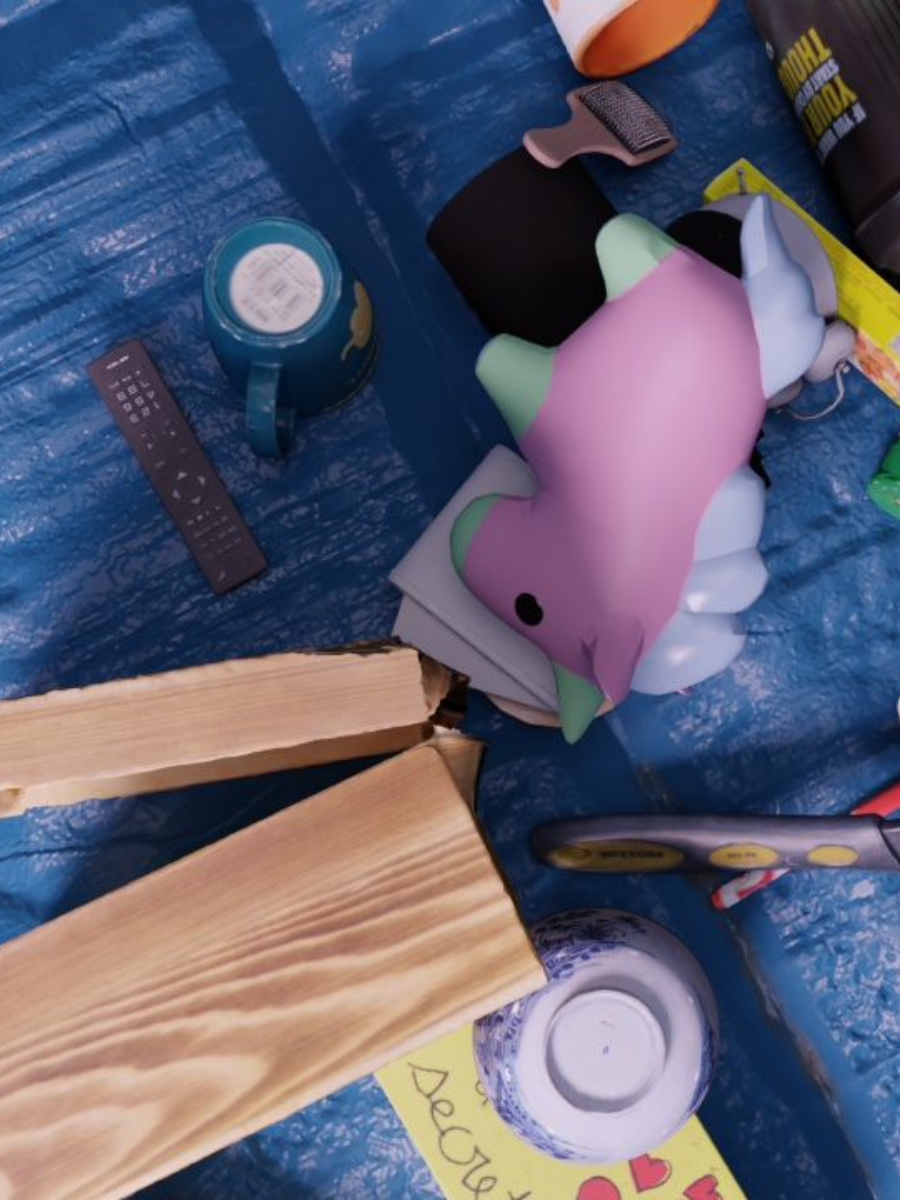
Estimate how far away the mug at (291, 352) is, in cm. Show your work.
Opposite edges: (282, 217), (282, 458)
Physical span across the line of sight ≈ 11.7 cm
Apparent span = 458 - 217 = 241 px
Focal length ≈ 1530 px
Distance from the camera = focal length * physical span / apparent span = 1530 * 11.7 / 241 = 74.3 cm
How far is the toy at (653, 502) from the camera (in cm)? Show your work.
Opposite edges: (761, 199), (569, 742)
Physical span across the line of sight ≈ 24.9 cm
Apparent span = sqrt((761 - 569)^2 + (742 - 199)^2) = 576 px
Distance from the camera = focal length * physical span / apparent span = 1530 * 24.9 / 576 = 66.1 cm
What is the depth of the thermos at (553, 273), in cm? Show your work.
Opposite edges: (478, 319), (738, 221)
Physical span across the line of sight ≈ 13.7 cm
Apparent span = sqrt((738 - 478)^2 + (319 - 221)^2) = 278 px
Distance from the camera = focal length * physical span / apparent span = 1530 * 13.7 / 278 = 75.4 cm
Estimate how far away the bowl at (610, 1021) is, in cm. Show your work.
Opposite edges: (594, 908), (594, 1166)
Physical span across the line of sight ≈ 11.3 cm
Apparent span = 1166 - 908 = 258 px
Distance from the camera = focal length * physical span / apparent span = 1530 * 11.3 / 258 = 67.0 cm
